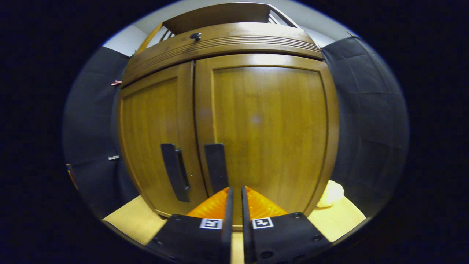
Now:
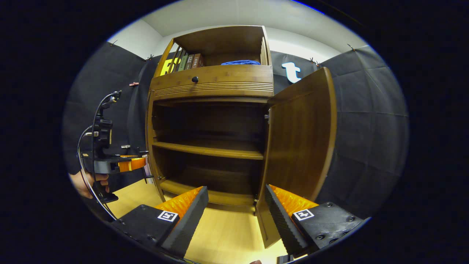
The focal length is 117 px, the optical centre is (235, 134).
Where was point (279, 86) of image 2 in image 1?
hidden
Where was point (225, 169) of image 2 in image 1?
hidden
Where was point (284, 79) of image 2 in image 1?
hidden
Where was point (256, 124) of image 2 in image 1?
hidden
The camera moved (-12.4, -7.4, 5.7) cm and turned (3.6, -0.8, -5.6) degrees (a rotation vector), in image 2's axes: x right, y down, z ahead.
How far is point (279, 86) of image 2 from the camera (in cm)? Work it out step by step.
In image 1: hidden, so can't triangulate
Estimated depth ≈ 93.3 cm
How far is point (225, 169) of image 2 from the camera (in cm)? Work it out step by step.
In image 1: hidden, so can't triangulate
Estimated depth ≈ 84.8 cm
